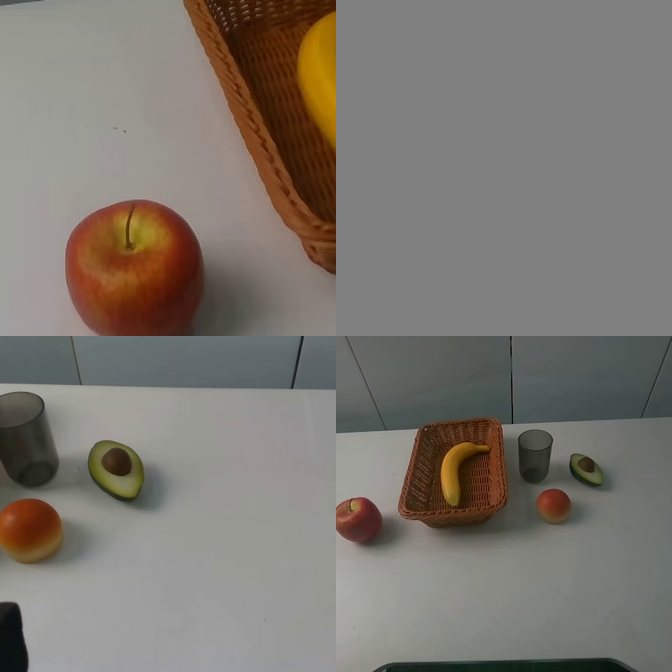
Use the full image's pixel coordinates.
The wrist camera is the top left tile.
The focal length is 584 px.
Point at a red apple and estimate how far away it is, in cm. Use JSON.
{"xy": [134, 272], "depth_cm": 31.7}
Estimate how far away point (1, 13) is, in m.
0.60
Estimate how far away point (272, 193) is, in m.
0.36
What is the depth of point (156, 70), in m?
0.52
